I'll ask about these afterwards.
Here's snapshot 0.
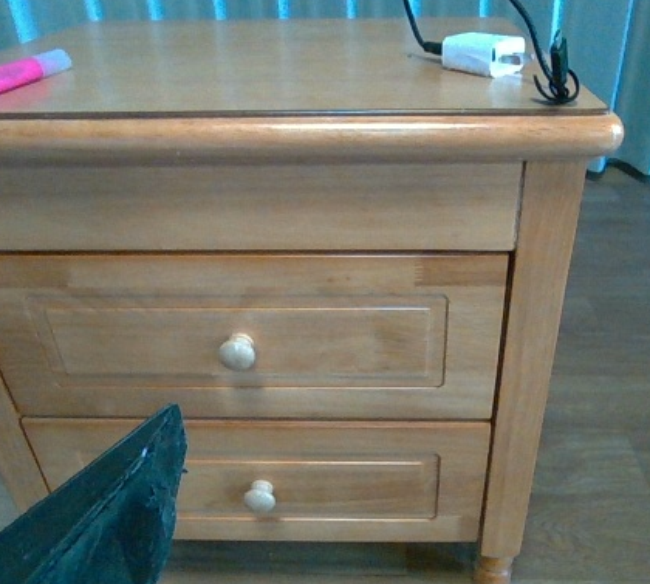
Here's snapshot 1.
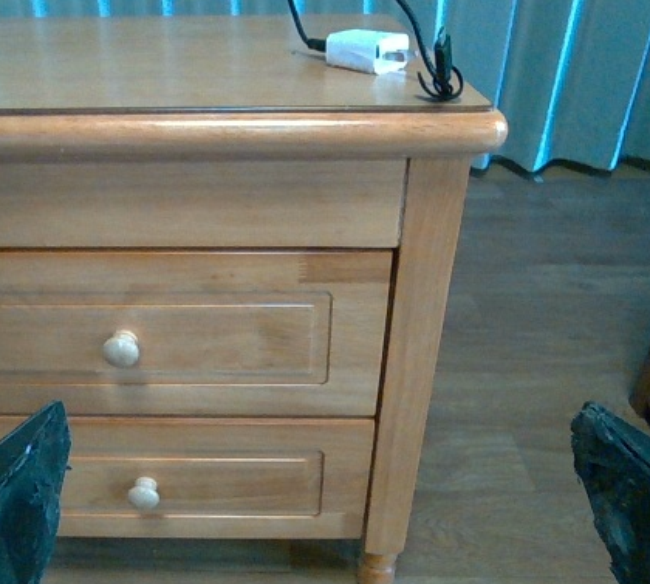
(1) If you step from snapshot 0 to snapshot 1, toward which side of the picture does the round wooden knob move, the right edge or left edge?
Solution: Left edge
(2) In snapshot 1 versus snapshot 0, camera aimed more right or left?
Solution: Right
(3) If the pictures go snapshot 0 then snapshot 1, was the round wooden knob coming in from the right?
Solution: Yes
